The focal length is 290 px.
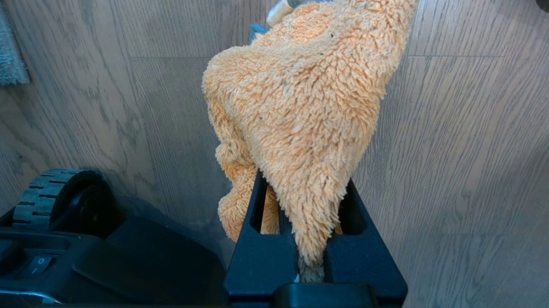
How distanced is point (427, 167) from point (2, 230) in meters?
0.604

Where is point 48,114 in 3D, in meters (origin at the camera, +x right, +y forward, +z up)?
(-0.353, 0.444, 0.062)

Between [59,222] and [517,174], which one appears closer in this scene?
[59,222]

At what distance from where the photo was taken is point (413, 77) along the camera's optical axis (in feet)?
1.311

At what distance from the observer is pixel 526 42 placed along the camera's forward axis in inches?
14.77

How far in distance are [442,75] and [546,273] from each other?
19.20 inches

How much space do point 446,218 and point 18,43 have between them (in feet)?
2.382

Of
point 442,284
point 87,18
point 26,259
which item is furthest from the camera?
point 442,284

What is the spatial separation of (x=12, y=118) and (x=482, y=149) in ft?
2.439

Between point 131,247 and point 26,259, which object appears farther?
point 131,247

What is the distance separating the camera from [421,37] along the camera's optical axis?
0.376 meters

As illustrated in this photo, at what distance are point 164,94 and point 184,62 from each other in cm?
5.9

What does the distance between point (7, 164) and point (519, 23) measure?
80.7 centimetres

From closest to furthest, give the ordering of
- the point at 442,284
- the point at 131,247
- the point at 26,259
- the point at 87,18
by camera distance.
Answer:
the point at 26,259, the point at 87,18, the point at 131,247, the point at 442,284

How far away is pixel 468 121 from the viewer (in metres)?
0.428

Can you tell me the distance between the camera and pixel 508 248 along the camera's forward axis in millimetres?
536

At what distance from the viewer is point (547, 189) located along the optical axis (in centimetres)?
47.4

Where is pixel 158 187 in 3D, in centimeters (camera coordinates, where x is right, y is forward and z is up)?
(-20.3, 50.0, -5.9)

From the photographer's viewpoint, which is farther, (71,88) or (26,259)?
(71,88)

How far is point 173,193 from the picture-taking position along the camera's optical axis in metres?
0.504

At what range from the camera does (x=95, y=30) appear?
1.267 feet

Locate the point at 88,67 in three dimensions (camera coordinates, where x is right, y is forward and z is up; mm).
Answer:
(-268, 409, 124)

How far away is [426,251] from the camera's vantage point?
0.545 metres
